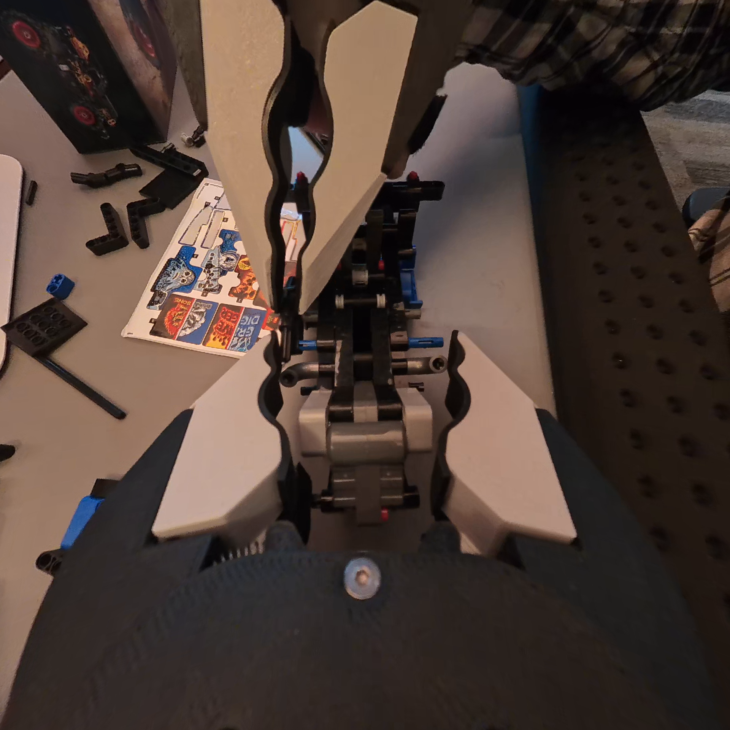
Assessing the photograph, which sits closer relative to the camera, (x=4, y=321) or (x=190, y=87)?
(x=190, y=87)

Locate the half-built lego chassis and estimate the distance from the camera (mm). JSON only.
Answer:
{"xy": [363, 426], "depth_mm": 96}

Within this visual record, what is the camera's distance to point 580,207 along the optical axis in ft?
0.704

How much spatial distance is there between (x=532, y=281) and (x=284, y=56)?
7.47 inches

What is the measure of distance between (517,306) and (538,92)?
21.4 cm

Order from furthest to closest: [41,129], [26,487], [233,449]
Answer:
1. [41,129]
2. [26,487]
3. [233,449]

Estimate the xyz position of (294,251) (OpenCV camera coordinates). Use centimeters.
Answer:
(-5.0, -8.1, 21.9)

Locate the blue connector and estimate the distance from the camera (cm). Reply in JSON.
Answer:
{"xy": [60, 284], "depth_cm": 19.6}

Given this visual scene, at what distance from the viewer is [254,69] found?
0.312 feet

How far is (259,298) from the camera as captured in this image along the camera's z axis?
0.673 feet

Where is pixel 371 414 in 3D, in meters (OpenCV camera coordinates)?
(0.002, 0.016, 0.101)

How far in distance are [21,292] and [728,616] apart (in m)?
0.412

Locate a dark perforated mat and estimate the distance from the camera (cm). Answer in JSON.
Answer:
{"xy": [632, 316], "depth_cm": 18.0}

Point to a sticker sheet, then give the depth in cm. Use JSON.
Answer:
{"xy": [197, 276], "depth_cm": 21.1}

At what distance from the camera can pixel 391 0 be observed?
0.089 m

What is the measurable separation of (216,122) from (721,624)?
268mm

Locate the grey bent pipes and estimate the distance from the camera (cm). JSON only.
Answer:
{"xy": [418, 365], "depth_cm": 13.7}

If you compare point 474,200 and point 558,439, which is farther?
point 474,200

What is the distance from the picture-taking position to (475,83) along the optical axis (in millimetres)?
308

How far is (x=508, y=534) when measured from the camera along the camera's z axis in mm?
60

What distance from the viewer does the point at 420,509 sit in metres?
0.157

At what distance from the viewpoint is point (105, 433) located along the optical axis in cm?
16.9
